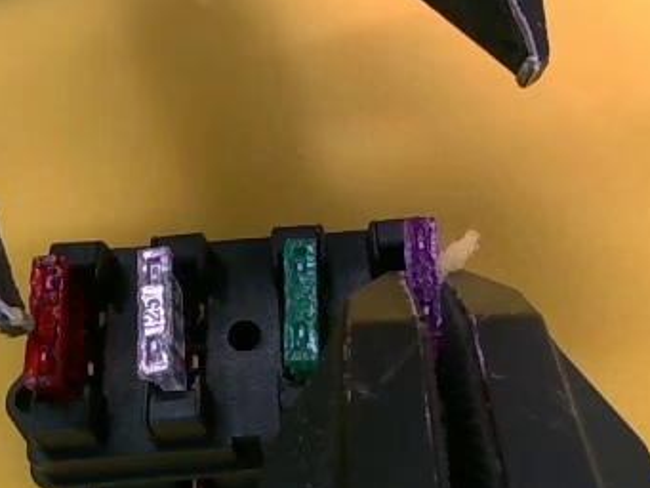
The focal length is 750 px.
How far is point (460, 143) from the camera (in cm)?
15.6
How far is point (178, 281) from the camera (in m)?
0.123
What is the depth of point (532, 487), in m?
0.061
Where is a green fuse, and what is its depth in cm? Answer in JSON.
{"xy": [302, 284], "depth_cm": 12.1}
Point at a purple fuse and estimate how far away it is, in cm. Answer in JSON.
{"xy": [424, 281], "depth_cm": 10.2}
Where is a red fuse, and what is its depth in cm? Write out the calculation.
Location: (56, 357)
Opposite edges: (53, 399), (59, 256)
Span in the image = √((59 − 53)² + (399 − 256)²) = 143 px
True span ≈ 2.2 cm
Distance = focal length × true span / span in the image = 750 × 2.2 / 143 = 11.5 cm
